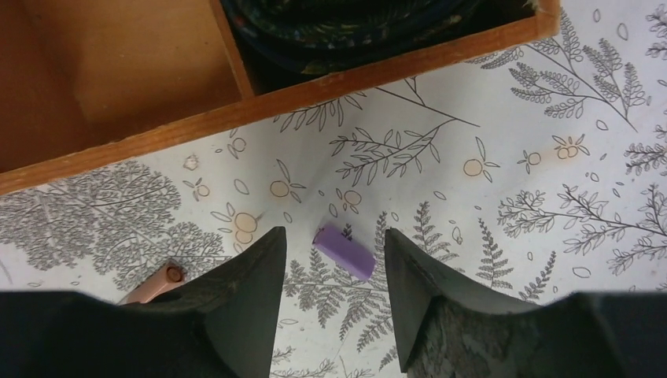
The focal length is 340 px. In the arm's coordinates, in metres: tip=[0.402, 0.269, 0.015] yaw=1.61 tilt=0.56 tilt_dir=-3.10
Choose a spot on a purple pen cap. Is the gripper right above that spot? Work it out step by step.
Purple pen cap: pixel (344, 250)
Spot straight below the gripper: (334, 220)
Offset right in the picture ≈ 0.004 m
Offset up in the picture ≈ -0.013 m
Picture right, in the arm's axes = (cos(yaw), sin(yaw)) = (cos(1.61), sin(1.61)) = (-0.039, 0.999)
Picture up, in the arm's axes = (-sin(yaw), cos(yaw)) = (-0.999, -0.039)
Move = offset right * picture right + offset up * picture up = 0.004 * (-0.039, 0.999) + (-0.013) * (-0.999, -0.039) = (0.013, 0.005) m
Goal = tip + move = (0.402, 0.269) + (0.013, 0.005) = (0.415, 0.274) m
Length of the move = sqrt(0.013^2 + 0.005^2) = 0.014 m
Lined up (within 0.02 m)? 0.014 < 0.02, so yes
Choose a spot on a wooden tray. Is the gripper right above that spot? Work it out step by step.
Wooden tray: pixel (130, 79)
Spot straight below the gripper: (334, 220)
Offset right in the picture ≈ -0.083 m
Offset up in the picture ≈ 0.064 m
Picture right, in the arm's axes = (cos(yaw), sin(yaw)) = (cos(1.61), sin(1.61)) = (-0.039, 0.999)
Picture up, in the arm's axes = (-sin(yaw), cos(yaw)) = (-0.999, -0.039)
Move = offset right * picture right + offset up * picture up = -0.083 * (-0.039, 0.999) + 0.064 * (-0.999, -0.039) = (-0.061, -0.085) m
Goal = tip + move = (0.402, 0.269) + (-0.061, -0.085) = (0.341, 0.184) m
Length of the move = sqrt((-0.061)^2 + (-0.085)^2) = 0.105 m
Lined up (within 0.02 m)? 0.105 >= 0.02, so no
